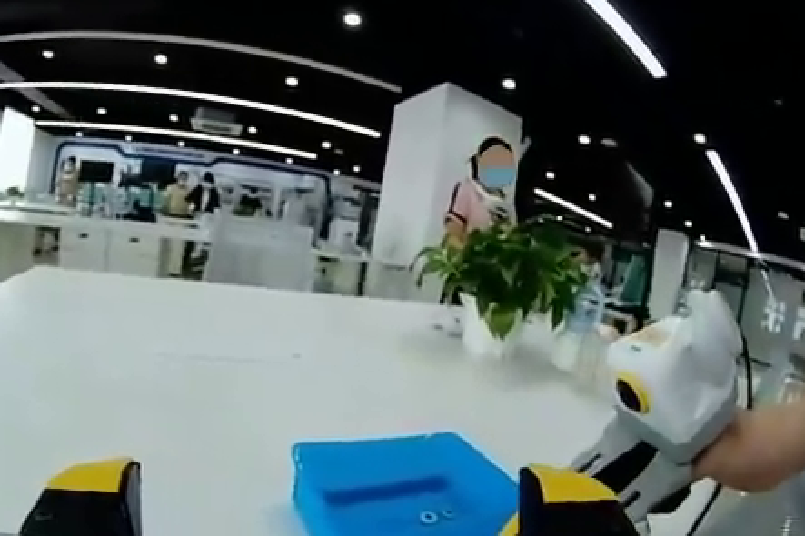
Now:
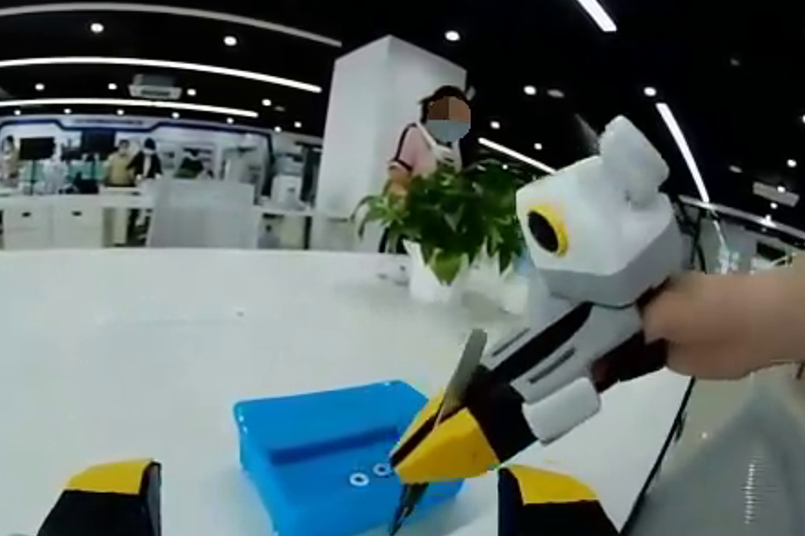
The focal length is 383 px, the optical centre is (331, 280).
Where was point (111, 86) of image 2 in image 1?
[173, 117]
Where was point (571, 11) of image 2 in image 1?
[621, 56]
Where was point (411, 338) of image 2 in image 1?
[463, 391]
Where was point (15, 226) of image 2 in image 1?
[71, 244]
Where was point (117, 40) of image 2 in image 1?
[180, 73]
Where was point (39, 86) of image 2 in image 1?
[101, 110]
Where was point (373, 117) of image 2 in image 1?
[431, 165]
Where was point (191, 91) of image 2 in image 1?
[252, 129]
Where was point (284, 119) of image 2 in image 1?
[343, 162]
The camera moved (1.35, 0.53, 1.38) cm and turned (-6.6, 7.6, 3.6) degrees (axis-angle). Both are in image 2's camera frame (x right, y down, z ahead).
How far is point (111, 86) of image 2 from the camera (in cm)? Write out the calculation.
In image 1: (173, 117)
Lens distortion: too large to triangulate
Estimated depth ≈ 408.8 cm
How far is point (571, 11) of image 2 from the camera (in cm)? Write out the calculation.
In image 1: (621, 56)
Lens distortion: too large to triangulate
Estimated depth ≈ 189.5 cm
